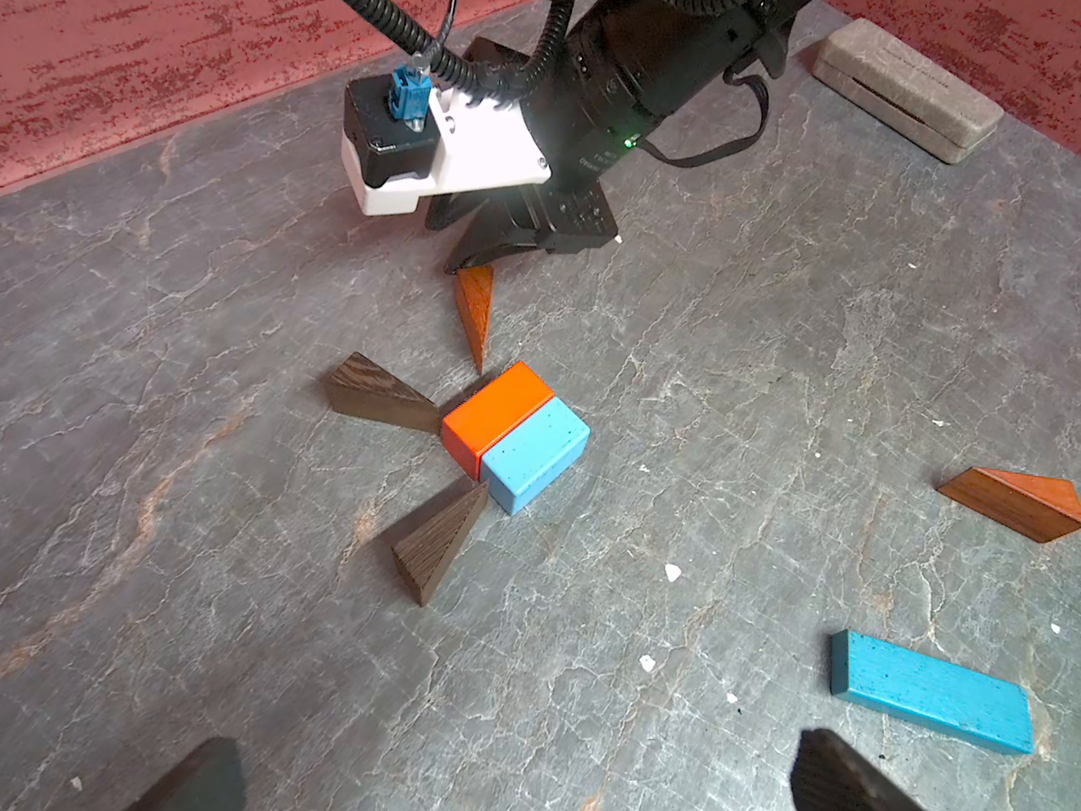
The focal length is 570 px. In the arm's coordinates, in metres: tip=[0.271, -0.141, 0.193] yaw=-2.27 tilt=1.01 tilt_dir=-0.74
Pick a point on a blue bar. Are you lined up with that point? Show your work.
Blue bar: pixel (885, 678)
Where the gripper would land if lowered vertically: (487, 788)
Error right in the image ≈ 0.195 m
Error up in the image ≈ 0.044 m
Image right, in the arm's axes = (cos(yaw), sin(yaw)) = (cos(-2.27), sin(-2.27)) = (-0.644, -0.765)
Image up, in the arm's axes = (-sin(yaw), cos(yaw)) = (0.765, -0.644)
Move = error right · image right + error up · image up = 0.195 · (-0.644, -0.765) + 0.044 · (0.765, -0.644) = (-0.092, -0.178) m
Target = tip + move = (0.271, -0.141) + (-0.092, -0.178) = (0.179, -0.319) m
Distance to move = √((-0.092)² + (-0.178)²) = 0.200 m
Lined up (within 0.02 m)? 0.200 ≥ 0.02, so no
